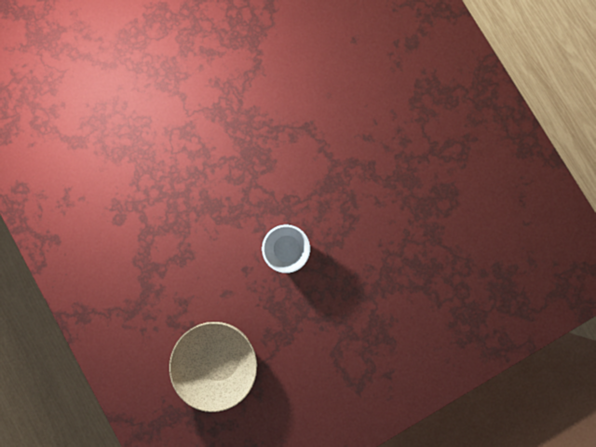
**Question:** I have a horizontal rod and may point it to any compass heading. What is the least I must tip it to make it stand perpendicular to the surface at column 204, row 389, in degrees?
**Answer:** 54

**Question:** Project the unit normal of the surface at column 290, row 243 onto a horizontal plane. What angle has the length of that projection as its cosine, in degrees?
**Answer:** 89

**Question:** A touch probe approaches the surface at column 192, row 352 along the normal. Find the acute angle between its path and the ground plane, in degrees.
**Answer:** 59

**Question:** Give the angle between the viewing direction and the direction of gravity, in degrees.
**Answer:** 4

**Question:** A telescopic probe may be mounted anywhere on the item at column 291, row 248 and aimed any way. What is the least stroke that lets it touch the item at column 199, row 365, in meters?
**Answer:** 0.133

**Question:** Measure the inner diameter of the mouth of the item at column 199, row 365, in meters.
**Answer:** 0.159

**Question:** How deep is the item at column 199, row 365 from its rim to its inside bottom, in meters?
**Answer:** 0.048

